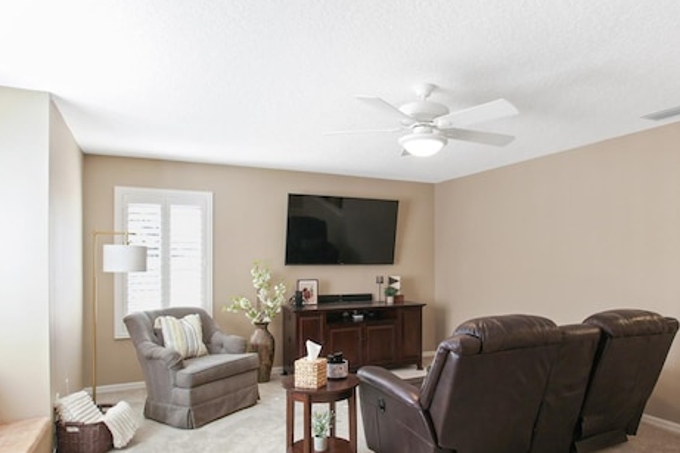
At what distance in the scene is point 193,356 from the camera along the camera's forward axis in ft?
15.8

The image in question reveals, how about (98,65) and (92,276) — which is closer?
(98,65)

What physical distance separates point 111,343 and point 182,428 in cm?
189

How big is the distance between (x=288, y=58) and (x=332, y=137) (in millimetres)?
1809

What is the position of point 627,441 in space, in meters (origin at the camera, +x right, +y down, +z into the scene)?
(2.27, 1.70, 3.58)

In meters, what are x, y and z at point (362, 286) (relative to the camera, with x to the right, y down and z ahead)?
(0.33, 0.86, 6.82)

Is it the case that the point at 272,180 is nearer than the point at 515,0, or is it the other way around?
the point at 515,0

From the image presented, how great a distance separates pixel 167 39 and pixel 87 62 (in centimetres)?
66

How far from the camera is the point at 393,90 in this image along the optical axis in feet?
11.0

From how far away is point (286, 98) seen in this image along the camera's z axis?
3.60m

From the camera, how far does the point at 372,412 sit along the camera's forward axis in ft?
11.1

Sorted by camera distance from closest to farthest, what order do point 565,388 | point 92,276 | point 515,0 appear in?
point 515,0 → point 565,388 → point 92,276

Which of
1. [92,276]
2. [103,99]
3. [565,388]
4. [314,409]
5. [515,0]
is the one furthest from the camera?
[92,276]

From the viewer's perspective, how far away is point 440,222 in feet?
23.6

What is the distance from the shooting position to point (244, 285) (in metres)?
6.14

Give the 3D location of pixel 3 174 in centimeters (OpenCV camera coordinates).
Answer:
(-216, -33, 336)

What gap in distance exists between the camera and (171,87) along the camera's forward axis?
3465mm

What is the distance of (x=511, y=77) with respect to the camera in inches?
121

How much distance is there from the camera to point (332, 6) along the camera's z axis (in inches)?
90.7

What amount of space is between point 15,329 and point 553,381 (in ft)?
11.4

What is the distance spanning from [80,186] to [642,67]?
5.11 metres

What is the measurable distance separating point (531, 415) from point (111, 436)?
3.05 meters

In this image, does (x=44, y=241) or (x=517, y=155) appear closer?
(x=44, y=241)
